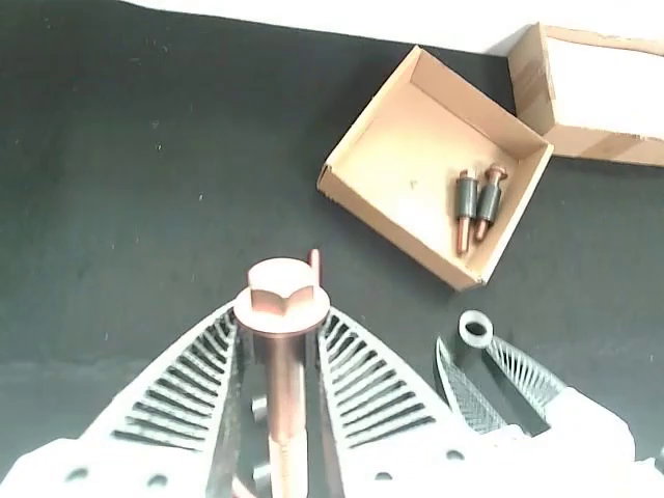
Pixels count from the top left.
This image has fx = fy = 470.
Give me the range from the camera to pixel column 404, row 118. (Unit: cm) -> Roughly 45.3 cm from the viewpoint.
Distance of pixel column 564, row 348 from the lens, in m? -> The camera is 0.407 m from pixel column 564, row 348.
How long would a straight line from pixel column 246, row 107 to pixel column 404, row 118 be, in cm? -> Estimated: 15.0 cm.
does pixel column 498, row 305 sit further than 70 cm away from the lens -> No
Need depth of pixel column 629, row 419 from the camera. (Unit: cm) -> Roughly 39.8 cm.
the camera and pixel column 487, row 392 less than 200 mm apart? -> No
